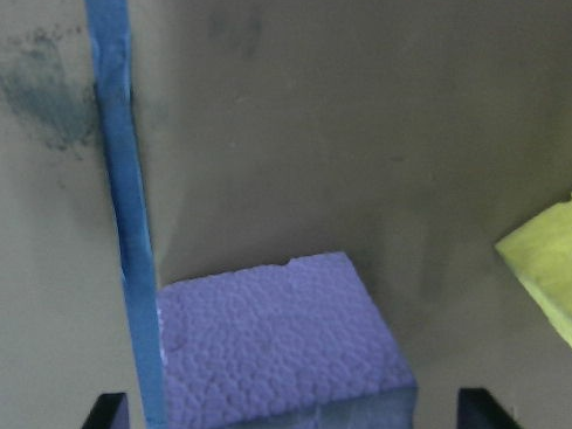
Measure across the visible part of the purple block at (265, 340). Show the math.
Actual size ≈ 5.7 cm
Edge pixels: (164, 363), (379, 316)
Size in pixels = √((379 − 164)² + (363 − 316)²) = 220 px
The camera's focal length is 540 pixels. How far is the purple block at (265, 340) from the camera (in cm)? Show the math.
Depth = focal length × actual size / size in pixels = 540 × 5.7 / 220 = 14.0 cm
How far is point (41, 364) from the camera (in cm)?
17.5
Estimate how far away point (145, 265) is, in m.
0.164
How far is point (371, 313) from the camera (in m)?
0.143
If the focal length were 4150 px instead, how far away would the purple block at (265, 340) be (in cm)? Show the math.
Depth = focal length × actual size / size in pixels = 4150 × 5.7 / 220 = 107.5 cm
